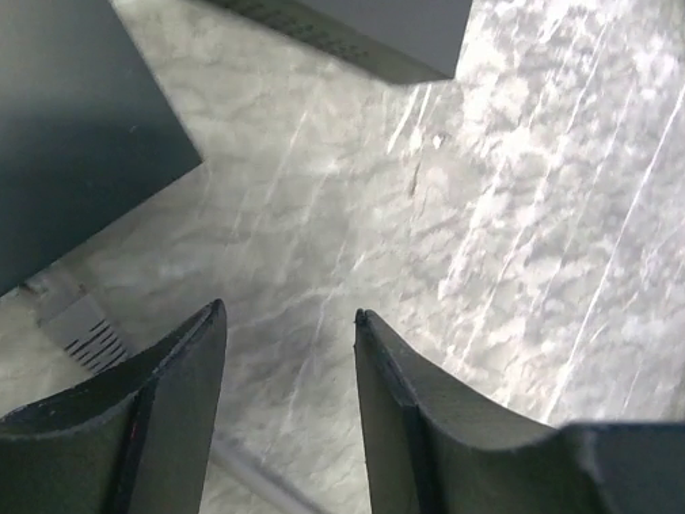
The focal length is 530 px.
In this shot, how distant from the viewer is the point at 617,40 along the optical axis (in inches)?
9.63

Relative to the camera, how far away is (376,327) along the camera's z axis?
126 millimetres

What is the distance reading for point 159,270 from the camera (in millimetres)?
144

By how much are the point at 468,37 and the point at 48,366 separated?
17.3cm

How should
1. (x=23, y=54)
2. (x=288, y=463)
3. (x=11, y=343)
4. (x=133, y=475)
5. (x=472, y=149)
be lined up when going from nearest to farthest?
(x=133, y=475) < (x=23, y=54) < (x=11, y=343) < (x=288, y=463) < (x=472, y=149)

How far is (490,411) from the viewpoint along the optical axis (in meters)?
0.08

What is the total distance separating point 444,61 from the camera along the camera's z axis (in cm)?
15.5

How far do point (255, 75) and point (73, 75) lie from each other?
5.8cm

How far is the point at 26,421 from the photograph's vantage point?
0.220ft

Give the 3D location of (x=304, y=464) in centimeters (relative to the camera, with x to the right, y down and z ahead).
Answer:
(-1.4, 7.3, 18.7)

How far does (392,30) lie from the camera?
0.466 feet

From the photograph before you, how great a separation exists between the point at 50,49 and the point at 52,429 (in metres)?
0.07

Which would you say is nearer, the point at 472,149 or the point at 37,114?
the point at 37,114

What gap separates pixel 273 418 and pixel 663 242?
0.822ft

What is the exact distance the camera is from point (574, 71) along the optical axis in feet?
0.76

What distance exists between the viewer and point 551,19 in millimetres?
216

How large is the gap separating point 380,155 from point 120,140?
0.308ft

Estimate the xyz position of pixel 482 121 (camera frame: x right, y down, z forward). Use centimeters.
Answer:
(5.3, -5.2, 20.5)

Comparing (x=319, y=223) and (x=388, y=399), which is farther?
(x=319, y=223)

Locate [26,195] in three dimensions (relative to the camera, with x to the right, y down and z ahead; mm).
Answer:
(-62, -12, 100)

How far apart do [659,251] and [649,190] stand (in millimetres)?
41

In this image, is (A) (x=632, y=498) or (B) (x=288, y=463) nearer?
(A) (x=632, y=498)

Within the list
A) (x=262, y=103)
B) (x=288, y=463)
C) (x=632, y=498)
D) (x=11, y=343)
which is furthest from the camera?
(x=288, y=463)
